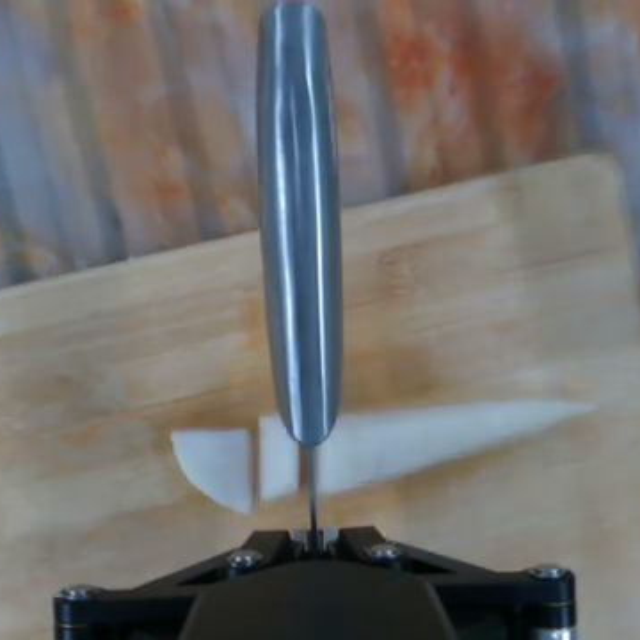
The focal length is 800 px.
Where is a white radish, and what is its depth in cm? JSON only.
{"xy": [214, 452], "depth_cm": 32.1}
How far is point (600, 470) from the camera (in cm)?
33.1
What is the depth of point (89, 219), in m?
0.333
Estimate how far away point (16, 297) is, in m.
0.320
